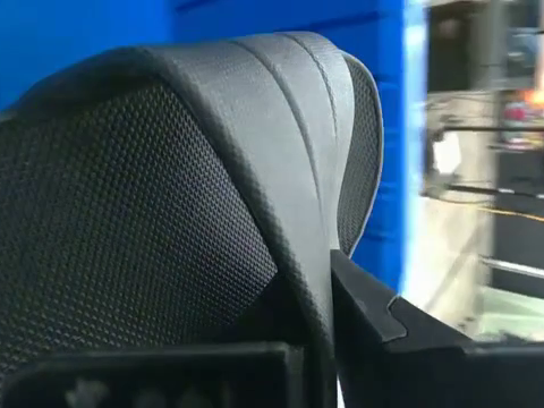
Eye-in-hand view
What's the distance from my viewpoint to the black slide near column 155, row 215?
Roughly 10.0 centimetres

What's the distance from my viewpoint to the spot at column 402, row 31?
Roughly 19.7 centimetres

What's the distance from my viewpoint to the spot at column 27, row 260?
Roughly 9.0 centimetres

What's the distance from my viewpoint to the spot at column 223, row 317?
Roughly 10.8 centimetres

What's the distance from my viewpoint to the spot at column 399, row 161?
Roughly 21.6 centimetres

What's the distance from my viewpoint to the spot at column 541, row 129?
Roughly 256.4 centimetres

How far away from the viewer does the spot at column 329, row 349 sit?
Roughly 7.2 centimetres

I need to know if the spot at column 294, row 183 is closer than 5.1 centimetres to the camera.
No

